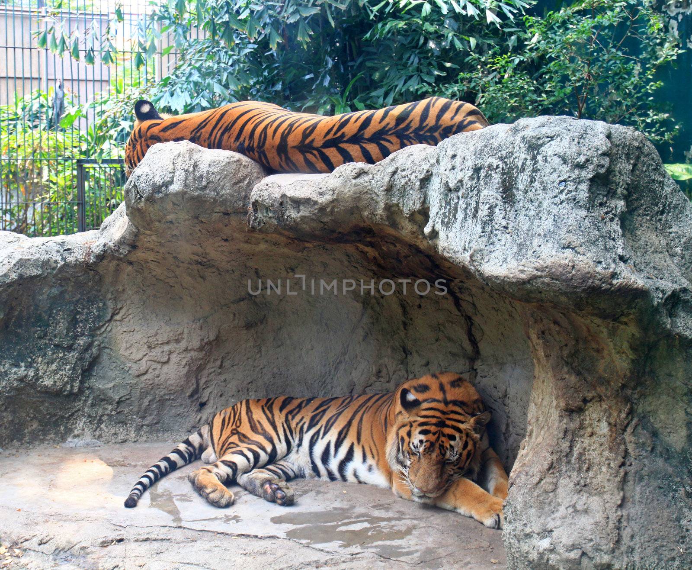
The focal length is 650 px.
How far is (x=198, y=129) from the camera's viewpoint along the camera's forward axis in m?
4.32

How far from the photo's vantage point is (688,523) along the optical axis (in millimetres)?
2428

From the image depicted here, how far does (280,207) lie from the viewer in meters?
3.34

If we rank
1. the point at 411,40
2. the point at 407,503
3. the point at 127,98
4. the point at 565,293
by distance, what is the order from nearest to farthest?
the point at 565,293 < the point at 407,503 < the point at 411,40 < the point at 127,98

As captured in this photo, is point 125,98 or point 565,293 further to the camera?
point 125,98

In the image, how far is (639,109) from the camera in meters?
5.26

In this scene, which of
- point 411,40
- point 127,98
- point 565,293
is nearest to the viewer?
point 565,293

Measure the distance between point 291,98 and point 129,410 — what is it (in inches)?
128

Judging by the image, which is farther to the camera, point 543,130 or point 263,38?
point 263,38

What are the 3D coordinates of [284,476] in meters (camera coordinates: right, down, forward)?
(-0.41, 1.26, 4.25)

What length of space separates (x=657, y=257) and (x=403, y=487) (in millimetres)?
2212

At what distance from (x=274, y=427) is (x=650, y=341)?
2799mm

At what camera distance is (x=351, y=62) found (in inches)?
235

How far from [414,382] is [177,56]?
221 inches

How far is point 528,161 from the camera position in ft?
7.34

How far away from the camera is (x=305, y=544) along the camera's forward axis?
3197mm

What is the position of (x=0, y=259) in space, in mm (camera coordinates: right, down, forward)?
(-2308, -168, 4312)

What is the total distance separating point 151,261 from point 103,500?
163cm

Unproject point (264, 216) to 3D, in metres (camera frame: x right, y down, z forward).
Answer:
(-0.44, -0.37, 3.46)

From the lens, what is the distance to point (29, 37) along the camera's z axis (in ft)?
35.5

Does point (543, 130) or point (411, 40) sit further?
point (411, 40)

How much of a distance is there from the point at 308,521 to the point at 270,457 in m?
0.91

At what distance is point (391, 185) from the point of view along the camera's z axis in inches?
115
